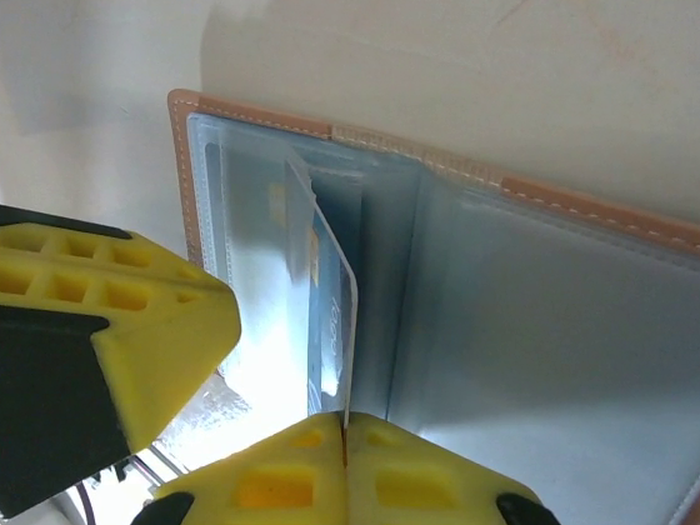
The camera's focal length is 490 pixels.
How far away from the viewer does the spot at <623, 221> sit (cm)? Tell me briefly. About 8.3 centimeters.
How much distance separates the camera from the spot at <483, 414> (cm)? Tell me briefly. About 11.8 centimeters from the camera.
the depth at the spot at <150, 365> (cm)? Tell me briefly. Close to 10.7 centimeters.
From where this photo was taken, how far away is the spot at <475, 261> (cm)? Tell me briefly. Its depth is about 10.3 centimeters.
Is the spot at <6, 244> less than 19 centimeters out from the lens? Return a boolean. true
